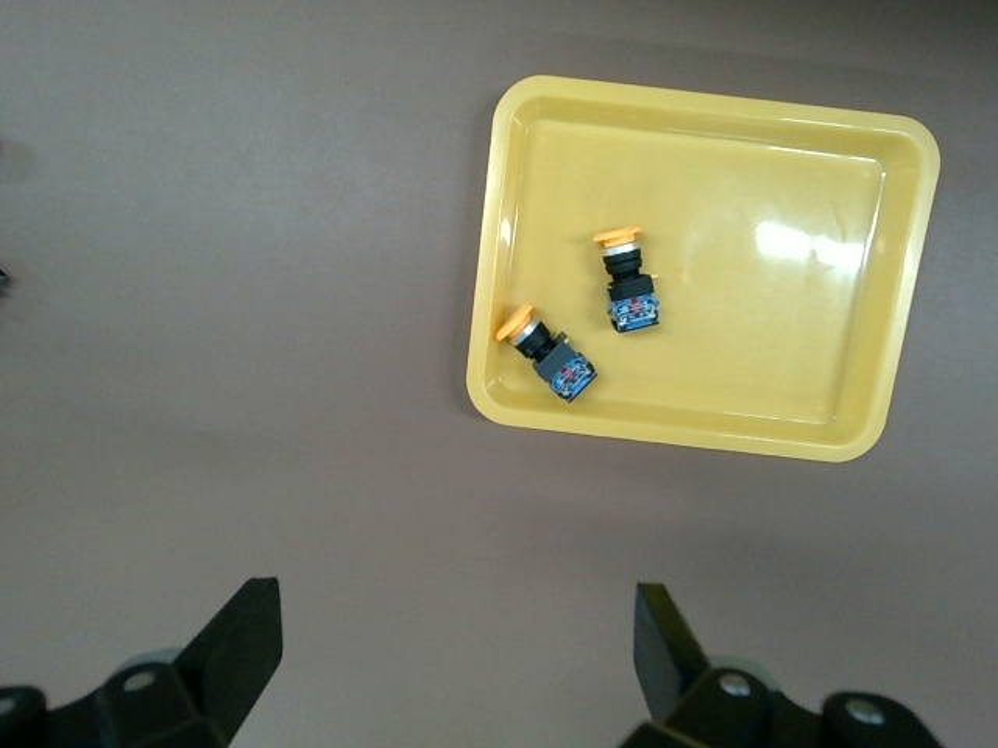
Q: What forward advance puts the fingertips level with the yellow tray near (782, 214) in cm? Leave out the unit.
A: 32.9
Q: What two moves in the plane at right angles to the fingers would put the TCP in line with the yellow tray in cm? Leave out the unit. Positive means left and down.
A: (-23.5, -15.1)
